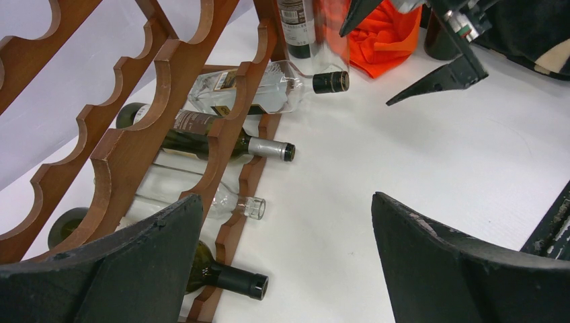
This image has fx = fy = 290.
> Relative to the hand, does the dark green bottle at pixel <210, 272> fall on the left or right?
Left
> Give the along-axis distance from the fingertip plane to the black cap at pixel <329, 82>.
About 26.8 centimetres
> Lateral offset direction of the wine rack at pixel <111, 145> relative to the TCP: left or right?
Left
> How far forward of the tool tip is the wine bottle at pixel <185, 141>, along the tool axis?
About 22.6 centimetres
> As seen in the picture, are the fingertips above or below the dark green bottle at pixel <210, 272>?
Above
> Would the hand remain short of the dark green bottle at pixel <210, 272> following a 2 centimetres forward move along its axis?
Yes
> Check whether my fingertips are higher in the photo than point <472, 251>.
Yes
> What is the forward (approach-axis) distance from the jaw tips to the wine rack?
About 5.9 centimetres
